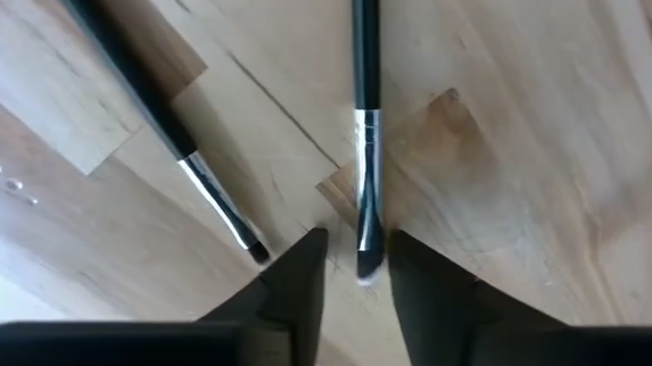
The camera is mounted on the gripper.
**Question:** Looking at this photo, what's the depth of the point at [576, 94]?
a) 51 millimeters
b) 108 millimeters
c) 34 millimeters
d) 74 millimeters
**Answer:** d

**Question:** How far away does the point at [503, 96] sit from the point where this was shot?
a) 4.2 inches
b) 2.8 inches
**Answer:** b

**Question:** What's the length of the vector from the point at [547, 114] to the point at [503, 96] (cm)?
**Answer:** 1.2 centimeters

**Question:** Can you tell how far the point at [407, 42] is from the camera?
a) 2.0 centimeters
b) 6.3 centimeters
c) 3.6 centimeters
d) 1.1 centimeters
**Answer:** b

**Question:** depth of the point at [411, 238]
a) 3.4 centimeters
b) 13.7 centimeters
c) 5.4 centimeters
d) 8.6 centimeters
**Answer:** d

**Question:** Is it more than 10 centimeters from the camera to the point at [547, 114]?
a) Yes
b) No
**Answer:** b

